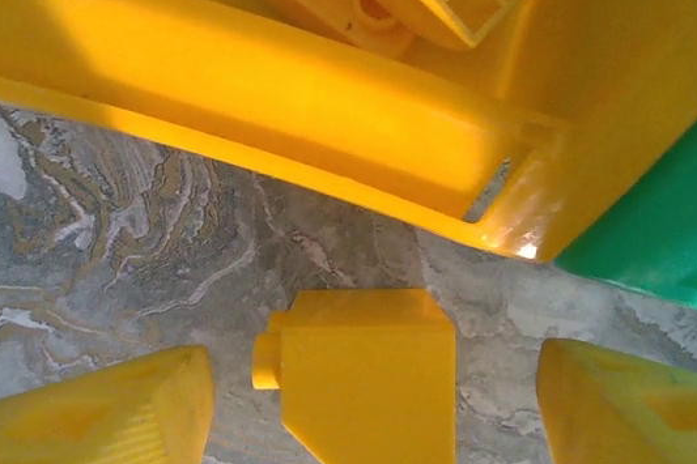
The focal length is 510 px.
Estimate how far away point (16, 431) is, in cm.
6.4
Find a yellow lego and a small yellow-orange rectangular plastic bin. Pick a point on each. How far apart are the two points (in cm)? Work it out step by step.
Yellow lego: at (361, 362), depth ≈ 8.4 cm
Small yellow-orange rectangular plastic bin: at (105, 9), depth ≈ 6.7 cm
Difference in the image plane ≈ 6.3 cm
Depth difference = 8.4 - 6.7 = 1.7 cm
Distance = √(difference in the image plane² + depth difference²) = √(6.3² + 1.7²) = 6.5 cm
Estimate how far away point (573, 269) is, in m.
0.084
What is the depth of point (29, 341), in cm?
11.1
